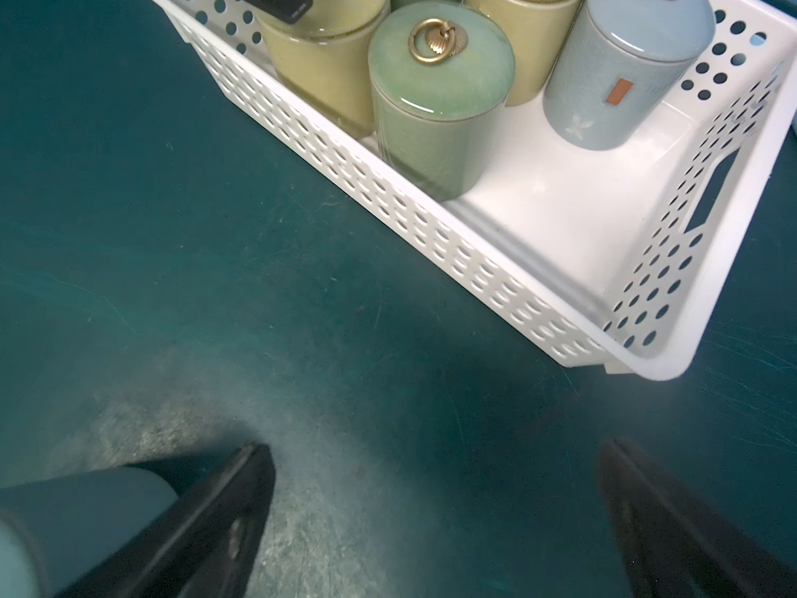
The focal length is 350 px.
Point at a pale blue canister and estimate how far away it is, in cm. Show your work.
Pixel: (644, 27)
Opposite edges: (577, 15), (666, 92)
Apparent size = sqrt((666 - 577)^2 + (92 - 15)^2) = 118 px
Real size ≈ 7.3 cm
Distance = focal length * real size / apparent size = 350 * 7.3 / 118 = 21.7 cm
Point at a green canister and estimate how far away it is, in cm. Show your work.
Pixel: (441, 53)
Opposite edges: (371, 77), (497, 118)
Apparent size = sqrt((497 - 371)^2 + (118 - 77)^2) = 133 px
Real size ≈ 7.0 cm
Distance = focal length * real size / apparent size = 350 * 7.0 / 133 = 18.4 cm
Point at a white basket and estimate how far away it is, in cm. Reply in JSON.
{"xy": [571, 241], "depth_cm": 26.4}
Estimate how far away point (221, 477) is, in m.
0.076
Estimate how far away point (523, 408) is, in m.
0.222
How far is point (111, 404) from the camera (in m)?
0.201
